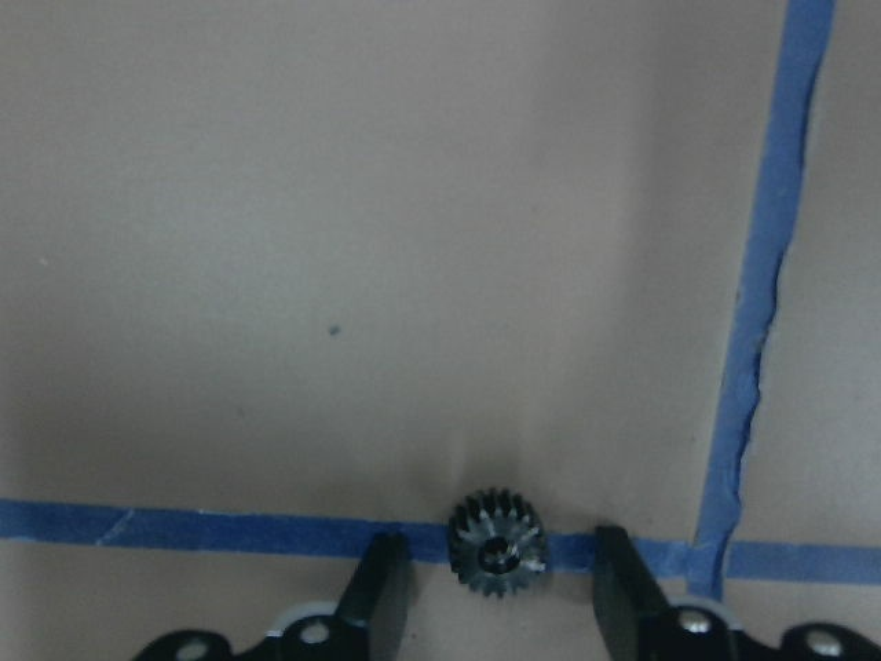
Ignore everything else; how wide is the small dark toothed gear at x=497, y=540?
Around 0.022 meters across.
